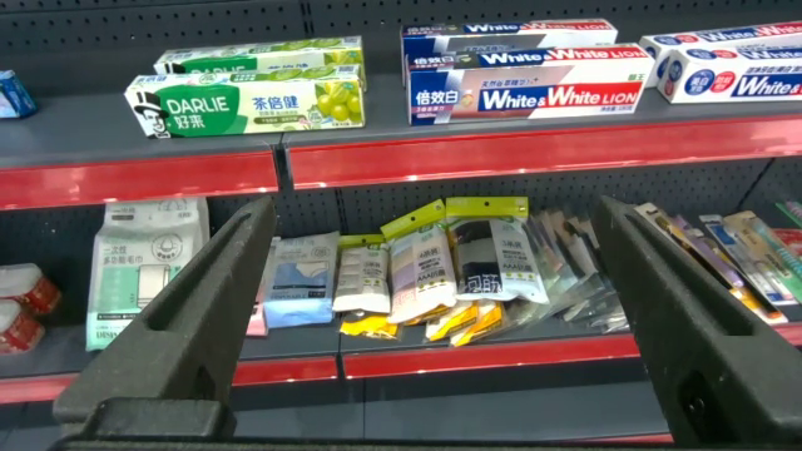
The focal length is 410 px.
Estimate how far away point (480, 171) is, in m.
0.398
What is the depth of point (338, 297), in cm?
70.4
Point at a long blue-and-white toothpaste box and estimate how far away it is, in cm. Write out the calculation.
Position in the image: (717, 75)
Edge pixels: (729, 49), (730, 102)
Span in pixels = sqrt((730 - 729)^2 + (102 - 49)^2) = 53 px
Actual span ≈ 5.2 cm
Distance from the camera = focal length * actual span / span in pixels = 410 * 5.2 / 53 = 40.2 cm
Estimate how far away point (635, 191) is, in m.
0.863
